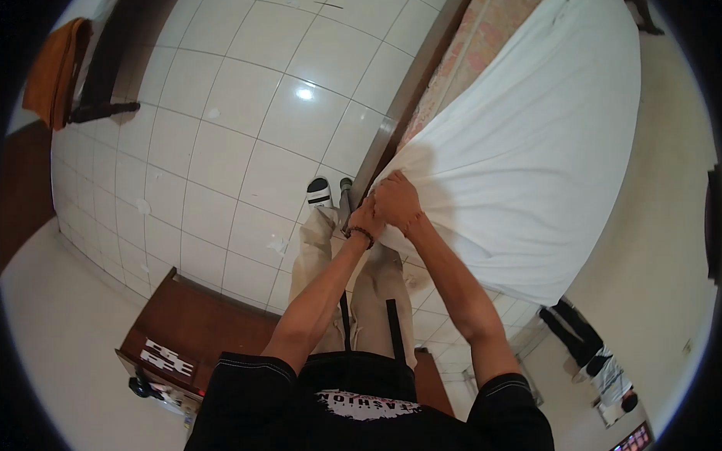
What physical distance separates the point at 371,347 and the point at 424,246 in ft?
0.90

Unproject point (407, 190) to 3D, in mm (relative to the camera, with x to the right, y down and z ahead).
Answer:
(88, -65, 440)

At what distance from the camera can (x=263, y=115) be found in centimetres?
84.4

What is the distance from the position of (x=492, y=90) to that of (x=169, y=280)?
1.75 m

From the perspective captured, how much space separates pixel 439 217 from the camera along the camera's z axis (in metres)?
0.51

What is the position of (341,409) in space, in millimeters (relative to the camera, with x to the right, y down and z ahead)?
(-23, 221, 223)

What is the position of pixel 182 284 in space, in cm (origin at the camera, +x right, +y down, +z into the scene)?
(-110.0, 36.5, 113.5)

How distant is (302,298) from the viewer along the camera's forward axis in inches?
14.00

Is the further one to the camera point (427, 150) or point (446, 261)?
point (427, 150)

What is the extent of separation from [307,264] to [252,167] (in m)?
0.59

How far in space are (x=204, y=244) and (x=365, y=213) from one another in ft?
3.37

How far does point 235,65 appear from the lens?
2.408ft

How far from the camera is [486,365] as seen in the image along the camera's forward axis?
0.829 ft

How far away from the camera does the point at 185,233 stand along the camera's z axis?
1035 millimetres

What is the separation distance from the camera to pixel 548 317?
5.769 feet

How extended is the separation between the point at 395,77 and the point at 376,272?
0.71 meters

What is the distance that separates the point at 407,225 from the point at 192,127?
3.347 feet

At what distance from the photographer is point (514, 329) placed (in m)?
1.77

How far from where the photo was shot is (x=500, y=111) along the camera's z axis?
1.409ft
